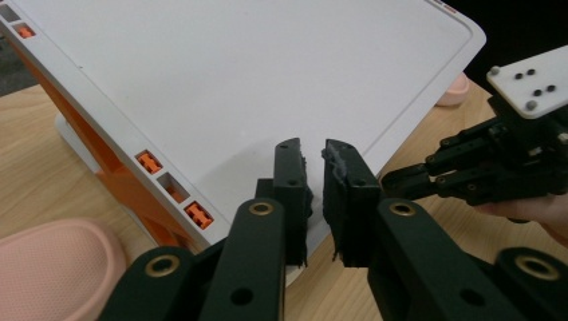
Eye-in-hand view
<question>Along the camera's depth axis, how much farther is pixel (316,83) than pixel (261,142)? Use metres.</question>
<answer>0.033 m</answer>
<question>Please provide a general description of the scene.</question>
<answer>A white panel with rounded corners and orange parts stands over a light wood-grain surface, with black gripper jaws in front of it. A rounded pink item lies at the lower left, and another pink item is partly visible beyond the panel. At the right, a second black mechanism with a white plate appears beside part of a person's hand.</answer>
<question>So how far away from us is the pink slipper seen at (54,266) in this picture? Use metres.</question>
<answer>0.201 m</answer>
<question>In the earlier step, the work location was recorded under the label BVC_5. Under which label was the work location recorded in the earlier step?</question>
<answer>The work location was recorded under the label BVC_5.</answer>
<question>How far from the camera would you say pixel (219,104) is? Use metres.</question>
<answer>0.111 m</answer>
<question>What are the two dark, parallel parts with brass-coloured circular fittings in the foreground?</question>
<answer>They are the jaws of a gripper.</answer>
